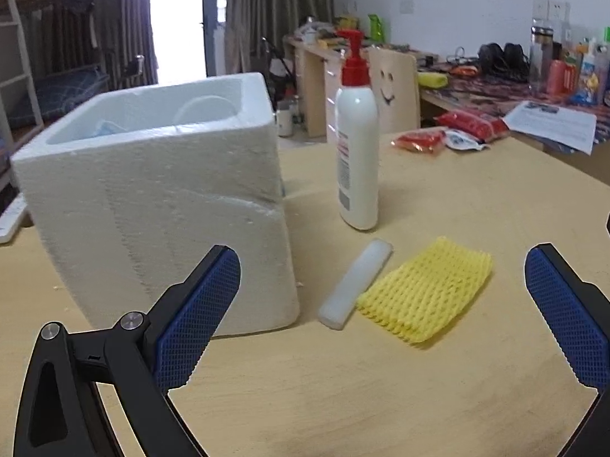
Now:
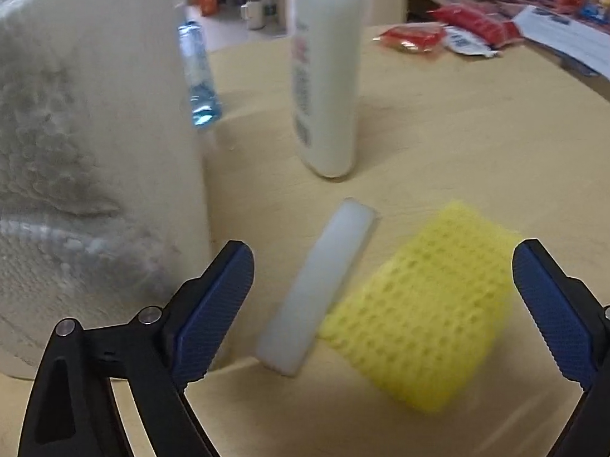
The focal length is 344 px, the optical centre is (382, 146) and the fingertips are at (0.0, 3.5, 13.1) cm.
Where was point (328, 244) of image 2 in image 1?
[362, 262]
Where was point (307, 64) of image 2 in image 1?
[347, 157]
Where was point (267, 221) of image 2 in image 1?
[322, 253]
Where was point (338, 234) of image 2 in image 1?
[368, 257]
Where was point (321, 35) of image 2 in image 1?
[356, 140]
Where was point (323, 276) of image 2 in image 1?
[359, 278]
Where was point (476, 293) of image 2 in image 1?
[451, 282]
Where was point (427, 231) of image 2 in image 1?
[422, 252]
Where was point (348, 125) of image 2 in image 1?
[374, 197]
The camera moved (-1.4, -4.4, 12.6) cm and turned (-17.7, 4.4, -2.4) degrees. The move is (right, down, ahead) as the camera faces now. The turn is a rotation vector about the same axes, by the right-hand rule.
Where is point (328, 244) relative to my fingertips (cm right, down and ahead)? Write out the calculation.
Same point in image 1: (362, 262)
Lens distortion: small
Without the rotation = (362, 262) rotated by (17.7, -4.4, 2.4) degrees = (334, 151)
Parallax in y = 151 - 244 = -93 px
Pixels from centre = 151 - 146 = 5 px
Depth = (focal length * move down - pixels from centre * move ahead) / parallax = (344 * (-4.4) - 5 * 12.6) / (-93) = (-1513.6 - 63) / (-93) = -1576.6 / (-93) = 17.0 cm
Right of the camera ~ -2.7 cm
Down from the camera ~ 5.0 cm
From the fingertips = (right, down, depth) - fingertips = (-2.7, 5.0, 17.0) - (0.0, 3.5, 13.1) = (-2.7, 1.5, 3.9) cm
Between the fingers? no
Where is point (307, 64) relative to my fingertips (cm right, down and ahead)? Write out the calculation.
Same point in image 1: (347, 157)
Lens distortion: too large to triangulate
Depth ~ 16.8 cm
Right of the camera ~ -3.8 cm
Down from the camera ~ -4.2 cm
From the fingertips = (right, down, depth) - fingertips = (-3.8, -4.2, 16.8) - (0.0, 3.5, 13.1) = (-3.8, -7.7, 3.7) cm
Between the fingers? no
